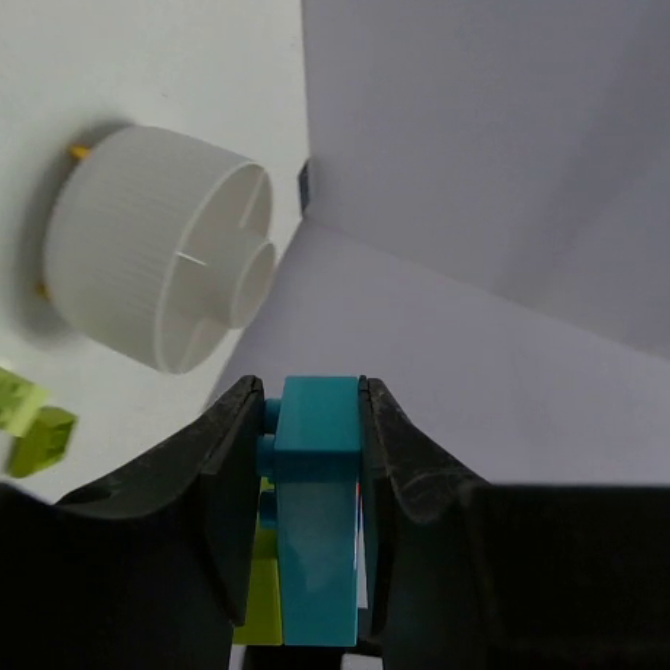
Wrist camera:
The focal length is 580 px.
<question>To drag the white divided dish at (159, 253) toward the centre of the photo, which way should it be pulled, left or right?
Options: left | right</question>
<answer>right</answer>
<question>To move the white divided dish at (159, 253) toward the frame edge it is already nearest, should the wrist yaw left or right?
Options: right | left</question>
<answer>right</answer>
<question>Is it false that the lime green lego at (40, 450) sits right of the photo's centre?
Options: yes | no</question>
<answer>yes</answer>
